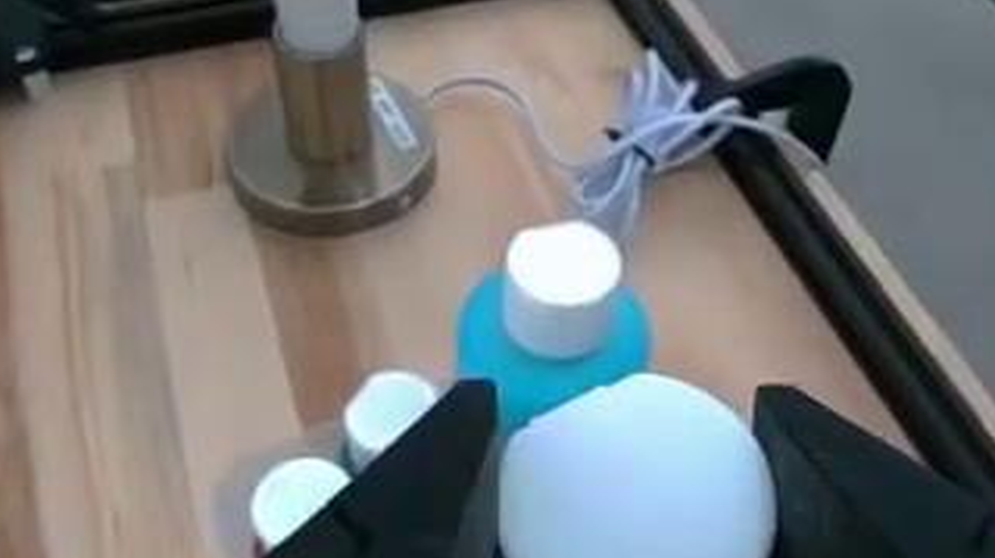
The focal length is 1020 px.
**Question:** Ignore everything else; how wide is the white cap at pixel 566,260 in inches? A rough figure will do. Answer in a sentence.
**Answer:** The true width of the white cap at pixel 566,260 is 1 in.

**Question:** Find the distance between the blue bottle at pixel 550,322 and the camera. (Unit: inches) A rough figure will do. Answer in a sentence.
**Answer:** The blue bottle at pixel 550,322 lies at roughly 9 in from the camera.

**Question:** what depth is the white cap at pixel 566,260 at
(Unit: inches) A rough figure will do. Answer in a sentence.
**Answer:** Along the camera's viewing axis, the white cap at pixel 566,260 is 10 in out.

